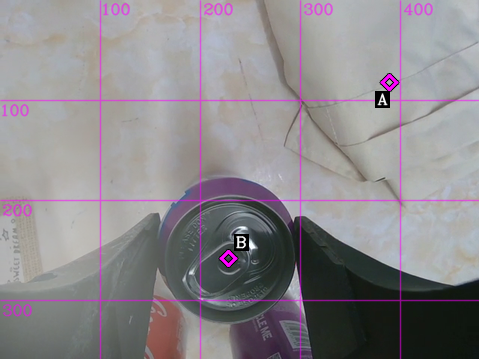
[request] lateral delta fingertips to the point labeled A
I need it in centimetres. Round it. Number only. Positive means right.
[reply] 11
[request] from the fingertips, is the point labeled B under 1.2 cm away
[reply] nope
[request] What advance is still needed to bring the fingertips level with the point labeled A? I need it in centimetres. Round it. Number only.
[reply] 11
